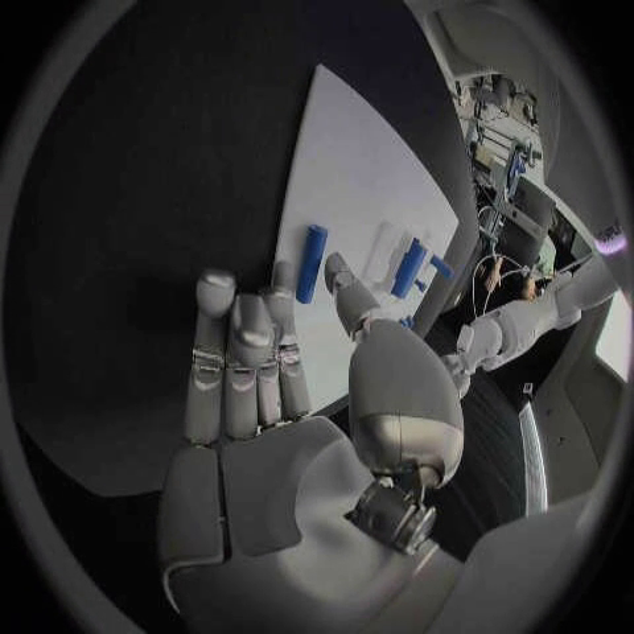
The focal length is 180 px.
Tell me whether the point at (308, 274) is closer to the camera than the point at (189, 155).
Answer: No.
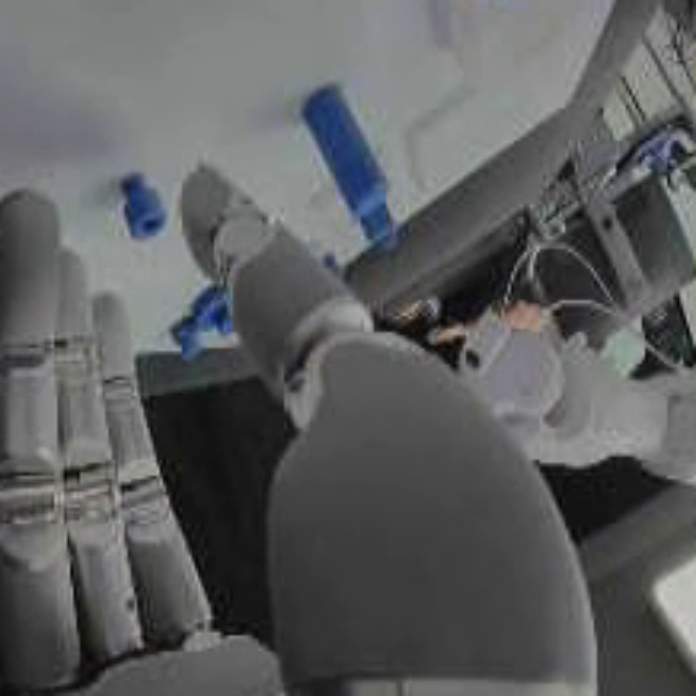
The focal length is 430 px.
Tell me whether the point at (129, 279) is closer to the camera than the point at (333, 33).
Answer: No.
